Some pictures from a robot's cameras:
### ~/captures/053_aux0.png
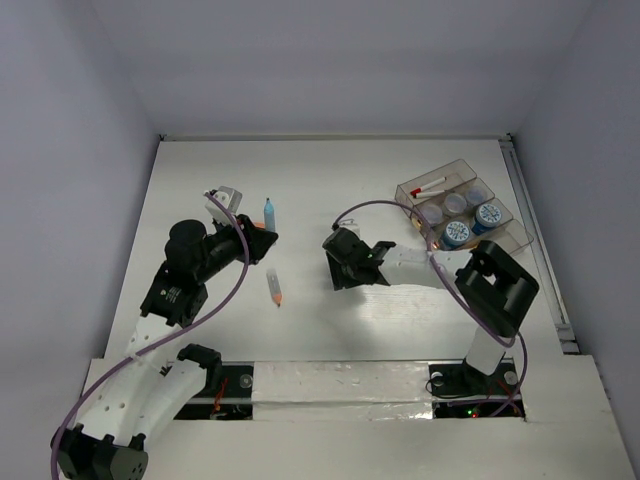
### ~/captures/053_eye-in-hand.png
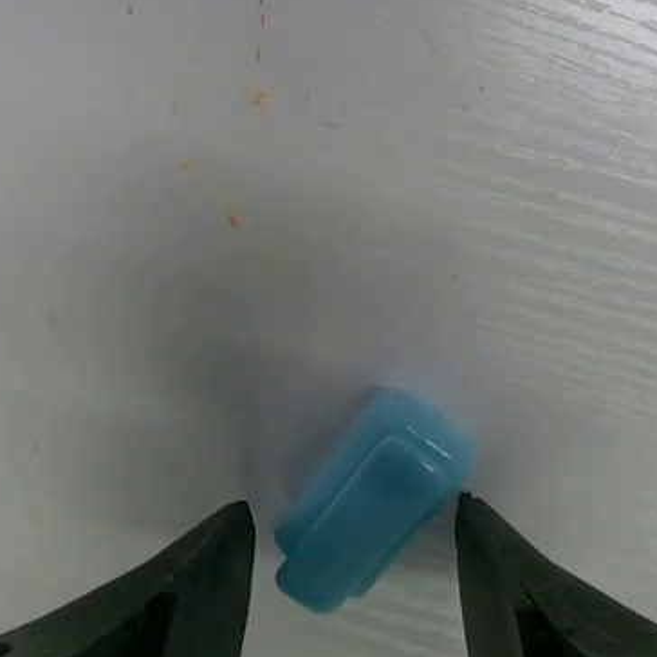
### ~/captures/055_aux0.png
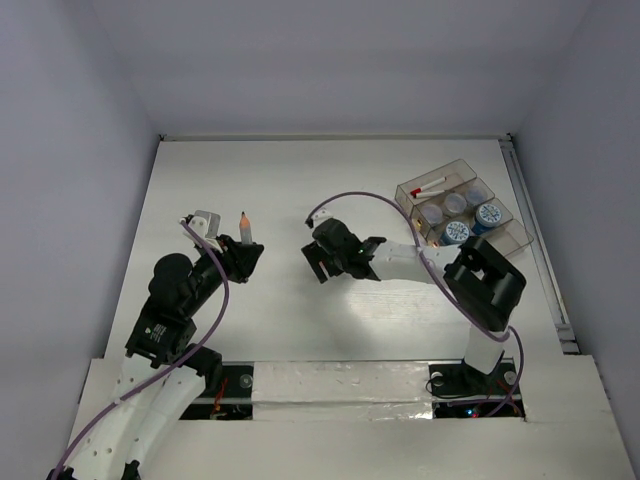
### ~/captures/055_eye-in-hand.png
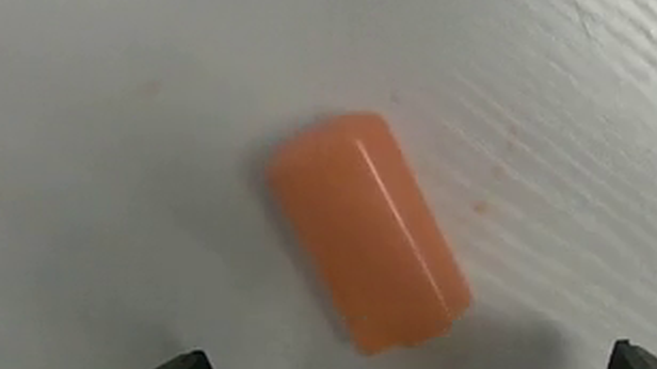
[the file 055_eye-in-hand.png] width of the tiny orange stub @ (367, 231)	0.025 metres
